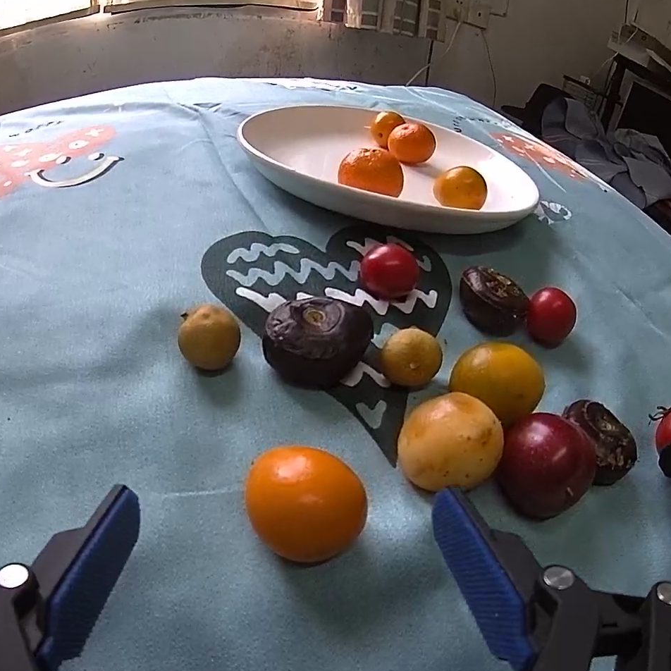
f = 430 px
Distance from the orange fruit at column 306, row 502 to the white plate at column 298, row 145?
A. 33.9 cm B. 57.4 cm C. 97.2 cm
A. 33.9 cm

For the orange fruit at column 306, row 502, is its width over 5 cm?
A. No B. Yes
A. No

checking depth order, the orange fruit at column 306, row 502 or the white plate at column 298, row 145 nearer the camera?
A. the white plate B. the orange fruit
B. the orange fruit

